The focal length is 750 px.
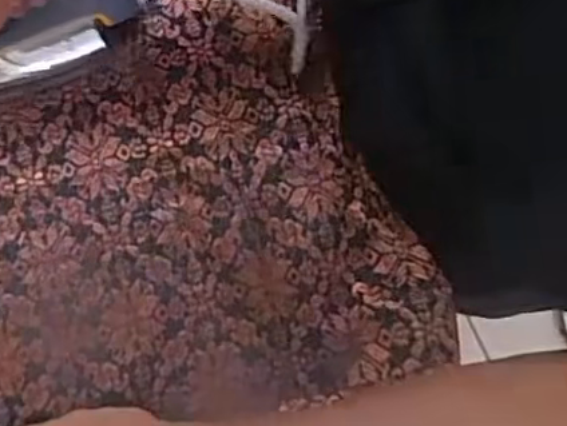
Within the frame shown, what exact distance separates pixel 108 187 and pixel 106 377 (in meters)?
0.13

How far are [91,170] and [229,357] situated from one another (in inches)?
6.54

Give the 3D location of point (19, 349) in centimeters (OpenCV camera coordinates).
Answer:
(-18.6, 9.8, 53.0)

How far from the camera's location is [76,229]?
54.5 centimetres

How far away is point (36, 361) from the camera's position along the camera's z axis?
532 mm

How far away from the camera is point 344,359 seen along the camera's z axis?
0.56 metres

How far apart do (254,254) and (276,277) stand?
22mm

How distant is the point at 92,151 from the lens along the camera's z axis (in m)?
0.56

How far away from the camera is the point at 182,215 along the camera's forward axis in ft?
1.84

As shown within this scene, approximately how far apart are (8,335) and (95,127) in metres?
0.16

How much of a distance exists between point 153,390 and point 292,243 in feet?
0.46

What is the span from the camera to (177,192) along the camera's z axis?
22.12 inches

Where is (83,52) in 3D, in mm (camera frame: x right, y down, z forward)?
(-152, -122, 557)

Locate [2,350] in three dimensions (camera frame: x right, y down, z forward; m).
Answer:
(-0.198, 0.099, 0.528)

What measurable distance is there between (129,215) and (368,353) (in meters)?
0.19

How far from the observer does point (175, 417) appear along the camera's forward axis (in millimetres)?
547

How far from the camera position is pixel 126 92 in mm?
565

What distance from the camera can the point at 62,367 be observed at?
21.11 inches
